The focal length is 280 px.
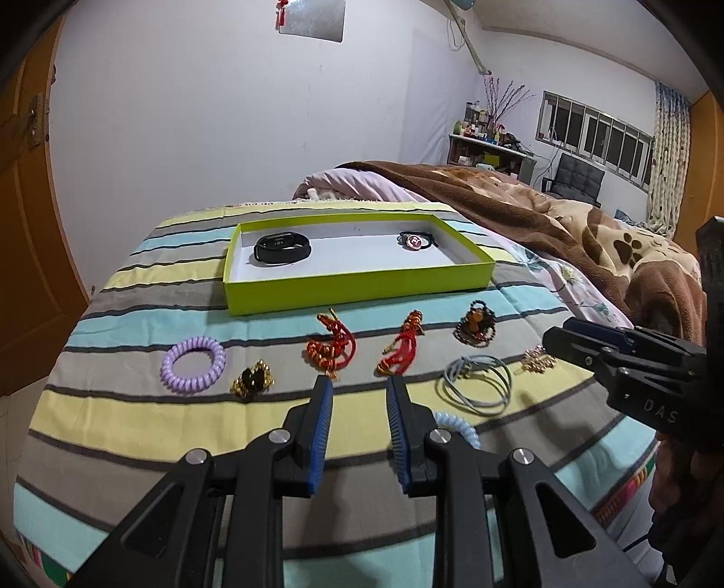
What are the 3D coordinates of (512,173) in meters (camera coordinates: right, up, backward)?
(1.314, 1.160, -1.892)

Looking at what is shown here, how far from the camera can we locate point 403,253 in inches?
13.54

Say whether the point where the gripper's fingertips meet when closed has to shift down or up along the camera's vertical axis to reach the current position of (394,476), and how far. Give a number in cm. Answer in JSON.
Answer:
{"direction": "down", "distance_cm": 5.8}

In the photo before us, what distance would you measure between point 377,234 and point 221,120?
1122mm

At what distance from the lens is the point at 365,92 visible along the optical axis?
129.6 centimetres

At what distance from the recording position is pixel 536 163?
1.883 meters

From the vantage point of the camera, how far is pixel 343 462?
0.141m

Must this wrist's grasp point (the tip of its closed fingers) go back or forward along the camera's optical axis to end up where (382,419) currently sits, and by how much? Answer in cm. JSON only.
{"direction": "forward", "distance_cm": 3.6}

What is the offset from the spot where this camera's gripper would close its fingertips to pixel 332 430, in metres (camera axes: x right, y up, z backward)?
(-0.015, -0.038, -0.027)

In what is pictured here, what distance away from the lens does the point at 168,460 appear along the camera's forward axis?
121mm

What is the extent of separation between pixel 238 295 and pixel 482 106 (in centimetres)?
291.9

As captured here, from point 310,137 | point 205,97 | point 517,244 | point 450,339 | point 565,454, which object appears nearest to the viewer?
point 565,454

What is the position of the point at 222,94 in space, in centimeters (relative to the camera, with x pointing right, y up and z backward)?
(-59.8, 96.0, -84.5)

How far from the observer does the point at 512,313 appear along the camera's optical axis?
0.267m

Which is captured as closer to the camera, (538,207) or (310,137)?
(538,207)

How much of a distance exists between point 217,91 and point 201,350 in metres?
1.277

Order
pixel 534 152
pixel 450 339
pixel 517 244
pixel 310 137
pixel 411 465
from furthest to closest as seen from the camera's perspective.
pixel 534 152
pixel 310 137
pixel 517 244
pixel 450 339
pixel 411 465

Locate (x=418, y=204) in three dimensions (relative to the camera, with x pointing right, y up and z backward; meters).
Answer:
(0.120, 0.210, -0.517)

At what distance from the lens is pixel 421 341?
22.5cm

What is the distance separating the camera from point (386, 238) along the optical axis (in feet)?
1.235

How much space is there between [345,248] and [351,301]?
0.113m

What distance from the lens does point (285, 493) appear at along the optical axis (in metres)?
0.065

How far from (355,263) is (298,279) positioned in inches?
4.23

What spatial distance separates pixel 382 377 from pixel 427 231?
10.90 inches

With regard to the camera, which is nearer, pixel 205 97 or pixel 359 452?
pixel 359 452

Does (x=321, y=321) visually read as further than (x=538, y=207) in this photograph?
No

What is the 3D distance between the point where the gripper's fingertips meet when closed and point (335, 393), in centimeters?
5.5
